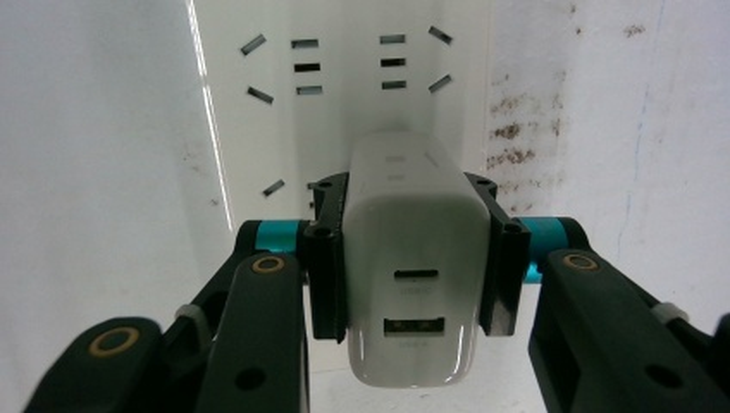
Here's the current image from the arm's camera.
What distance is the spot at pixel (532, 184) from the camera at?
16.0 centimeters
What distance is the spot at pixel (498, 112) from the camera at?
14.7 centimeters
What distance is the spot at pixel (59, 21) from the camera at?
11.8 centimeters
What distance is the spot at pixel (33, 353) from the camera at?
15.7 centimeters
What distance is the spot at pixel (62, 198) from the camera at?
13.8 centimeters
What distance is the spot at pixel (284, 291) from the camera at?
6.7 centimeters
